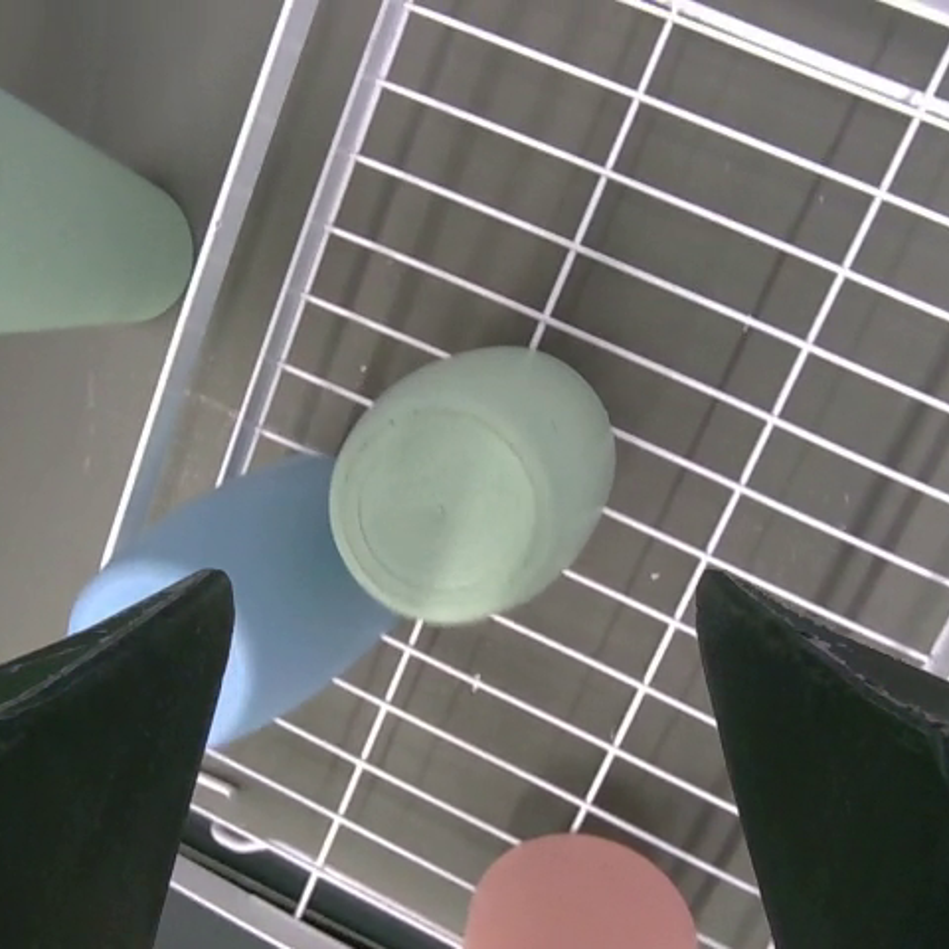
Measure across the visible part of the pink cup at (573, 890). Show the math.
Physical span ~ 7.2 cm
Opposite edges: (477, 890), (679, 890)
Span in pixels = 679 - 477 = 202 px
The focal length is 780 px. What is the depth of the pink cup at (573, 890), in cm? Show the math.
Depth = focal length * physical span / span in pixels = 780 * 7.2 / 202 = 27.8 cm
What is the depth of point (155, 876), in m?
0.113
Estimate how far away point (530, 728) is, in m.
0.333
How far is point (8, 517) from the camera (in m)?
0.365
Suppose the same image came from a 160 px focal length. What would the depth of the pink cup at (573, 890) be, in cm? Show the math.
Depth = focal length * physical span / span in pixels = 160 * 7.2 / 202 = 5.7 cm
